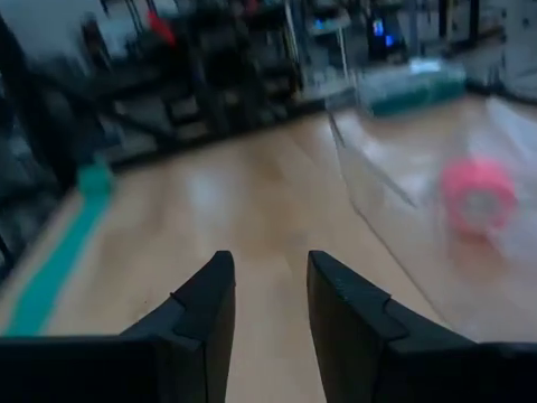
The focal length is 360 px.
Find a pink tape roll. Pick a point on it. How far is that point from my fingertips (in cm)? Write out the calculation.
Where the fingertips would meet: pixel (266, 264), depth ≈ 10.9 cm
Pink tape roll: pixel (476, 184), depth ≈ 28.0 cm
Forward = object depth - fingertip depth = 28.0 - 10.9 = 17.1 cm
Right of the fingertips ≈ 18.0 cm
Down from the fingertips ≈ -3.3 cm
Distance = sqrt(forward^2 + right^2 + down^2) = sqrt(17.1^2 + 18.0^2 + (-3.3)^2) = 25.0 cm
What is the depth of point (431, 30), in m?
4.003
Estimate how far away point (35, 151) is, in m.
0.717
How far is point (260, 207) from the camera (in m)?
0.436
